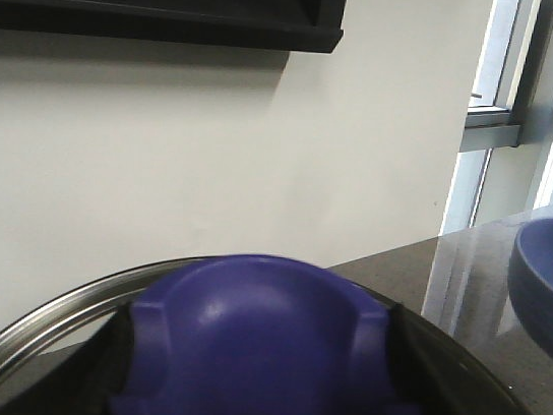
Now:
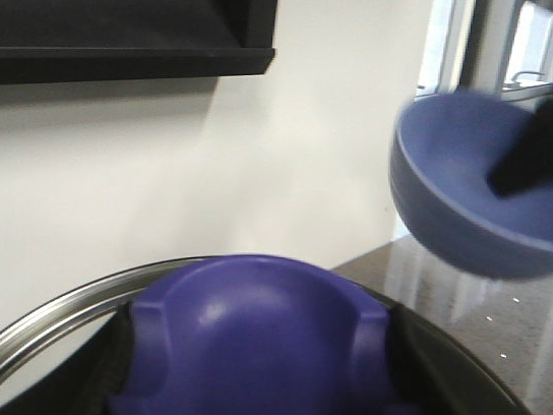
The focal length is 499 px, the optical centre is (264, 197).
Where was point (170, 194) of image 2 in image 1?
[236, 160]
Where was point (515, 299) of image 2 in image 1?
out of view
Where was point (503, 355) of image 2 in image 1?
hidden
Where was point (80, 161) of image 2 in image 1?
[164, 118]
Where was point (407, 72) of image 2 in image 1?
[464, 71]
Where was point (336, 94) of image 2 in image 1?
[395, 84]
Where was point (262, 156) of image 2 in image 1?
[321, 135]
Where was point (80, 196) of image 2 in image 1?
[161, 150]
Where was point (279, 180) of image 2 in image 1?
[334, 160]
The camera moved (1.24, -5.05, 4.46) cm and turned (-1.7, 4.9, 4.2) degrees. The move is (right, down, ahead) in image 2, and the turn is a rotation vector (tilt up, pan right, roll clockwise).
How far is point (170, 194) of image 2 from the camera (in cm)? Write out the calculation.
In image 1: (236, 160)
Lens distortion: small
With the camera's turn undone = (236, 160) rotated by (1.7, -4.9, -4.2) degrees = (190, 148)
Shift in y = 148 − 194 = -46 px
Pixels from centre = 148 − 197 = -49 px
Depth = (focal length × move down − pixels from centre × move ahead) ÷ shift = (499 × (-5.05) − (-49) × 4.46) ÷ (-46) = (-2519.95 − (-218.54)) ÷ (-46) = -2301.41 ÷ (-46) = 50.0 cm
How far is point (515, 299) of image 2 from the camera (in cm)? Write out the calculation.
In image 1: out of view, so can't triangulate
Depth by eye ≈ 69.4 cm
